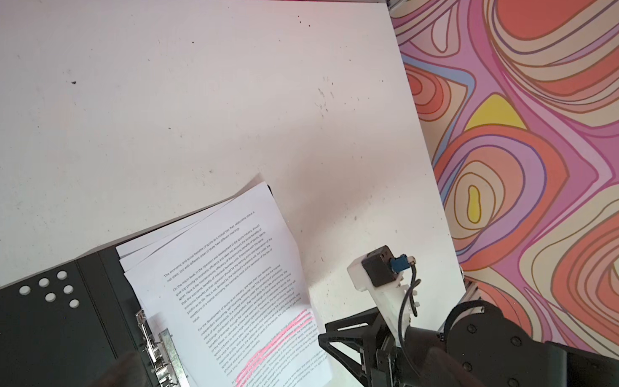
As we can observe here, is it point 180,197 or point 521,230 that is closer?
point 180,197

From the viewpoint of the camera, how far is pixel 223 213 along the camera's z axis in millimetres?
374

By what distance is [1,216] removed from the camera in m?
0.233

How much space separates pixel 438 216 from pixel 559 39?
0.376 m

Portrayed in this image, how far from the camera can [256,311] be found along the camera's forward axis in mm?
386

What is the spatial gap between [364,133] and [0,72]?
535 mm

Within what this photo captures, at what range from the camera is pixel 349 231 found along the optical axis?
53.0 cm

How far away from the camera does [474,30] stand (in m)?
0.673

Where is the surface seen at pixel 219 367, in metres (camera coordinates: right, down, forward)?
(-0.116, 0.208, 0.340)

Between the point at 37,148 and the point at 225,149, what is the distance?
20.5 cm

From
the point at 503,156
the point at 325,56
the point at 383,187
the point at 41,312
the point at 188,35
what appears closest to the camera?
the point at 41,312

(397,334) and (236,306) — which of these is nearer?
(397,334)

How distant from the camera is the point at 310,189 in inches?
19.02

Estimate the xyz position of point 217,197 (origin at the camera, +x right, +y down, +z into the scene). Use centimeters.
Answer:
(-12.6, 0.6, 37.4)

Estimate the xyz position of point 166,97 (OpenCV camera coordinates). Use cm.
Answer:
(-18.3, -11.5, 34.9)

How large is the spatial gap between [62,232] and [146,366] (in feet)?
0.536

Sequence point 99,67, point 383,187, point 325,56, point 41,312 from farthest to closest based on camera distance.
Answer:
1. point 383,187
2. point 325,56
3. point 99,67
4. point 41,312

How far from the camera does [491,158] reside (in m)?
0.717

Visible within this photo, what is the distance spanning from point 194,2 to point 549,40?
638 millimetres

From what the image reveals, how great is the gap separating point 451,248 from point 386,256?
52.4 centimetres

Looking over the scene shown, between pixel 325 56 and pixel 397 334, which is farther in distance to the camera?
pixel 325 56

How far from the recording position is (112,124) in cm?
30.5

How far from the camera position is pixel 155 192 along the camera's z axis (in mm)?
325
